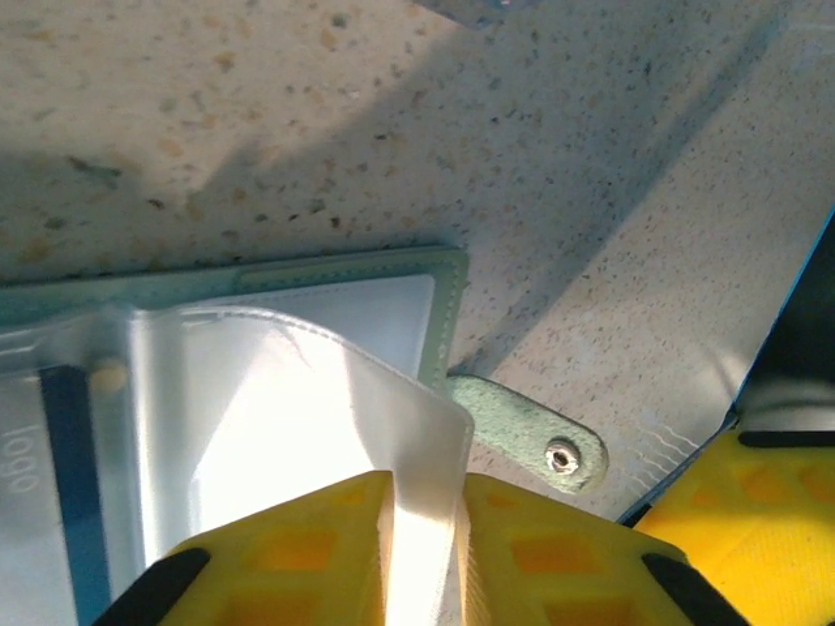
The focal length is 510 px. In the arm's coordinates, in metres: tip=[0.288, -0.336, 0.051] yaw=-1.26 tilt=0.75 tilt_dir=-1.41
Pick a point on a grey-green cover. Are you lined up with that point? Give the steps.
Grey-green cover: pixel (450, 308)
Spot straight below the gripper: (424, 498)
Error right in the picture ≈ 0.041 m
Error up in the picture ≈ 0.008 m
Picture right, in the arm's axes = (cos(yaw), sin(yaw)) = (cos(-1.26), sin(-1.26)) = (0.306, -0.952)
Picture up, in the arm's axes = (-sin(yaw), cos(yaw)) = (0.952, 0.306)
Move = error right · picture right + error up · picture up = 0.041 · (0.306, -0.952) + 0.008 · (0.952, 0.306) = (0.020, -0.037) m
Target = tip + move = (0.288, -0.336) + (0.020, -0.037) = (0.308, -0.373) m
Distance to move = √(0.020² + (-0.037)²) = 0.042 m
Lined up (within 0.02 m)? 0.042 ≥ 0.02, so no
